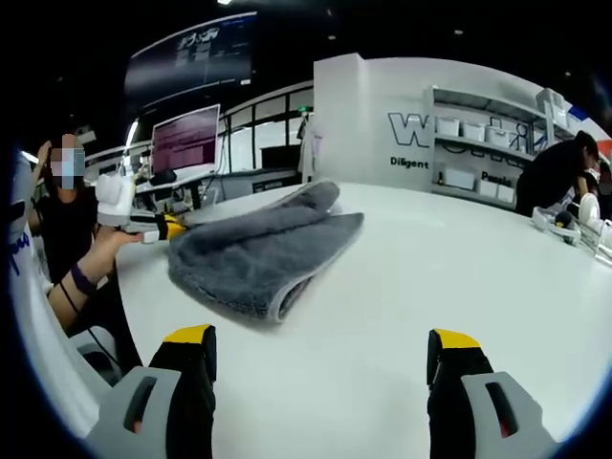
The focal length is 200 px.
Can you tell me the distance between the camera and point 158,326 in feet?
0.495

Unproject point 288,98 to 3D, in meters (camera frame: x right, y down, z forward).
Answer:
(-0.608, -2.888, 3.396)

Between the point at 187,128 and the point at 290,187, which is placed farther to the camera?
the point at 290,187

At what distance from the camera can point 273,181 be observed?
249.9 cm

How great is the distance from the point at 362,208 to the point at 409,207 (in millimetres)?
172

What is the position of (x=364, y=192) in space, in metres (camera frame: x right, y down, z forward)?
(0.213, -0.209, 0.887)

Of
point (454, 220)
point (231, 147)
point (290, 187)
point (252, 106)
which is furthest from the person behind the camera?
point (231, 147)

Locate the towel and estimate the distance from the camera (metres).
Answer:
(258,253), 0.284 metres

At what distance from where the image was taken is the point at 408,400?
0.321 feet

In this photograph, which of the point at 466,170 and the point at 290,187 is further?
the point at 466,170

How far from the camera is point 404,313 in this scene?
0.614ft

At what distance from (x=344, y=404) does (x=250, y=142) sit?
5.070 metres

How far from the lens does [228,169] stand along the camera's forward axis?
4.936 m

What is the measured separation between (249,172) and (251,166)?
2.075 m

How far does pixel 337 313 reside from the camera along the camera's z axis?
0.636 ft

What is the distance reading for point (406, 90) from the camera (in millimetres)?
1997

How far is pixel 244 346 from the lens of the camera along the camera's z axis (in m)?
0.150

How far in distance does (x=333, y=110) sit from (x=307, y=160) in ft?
2.789
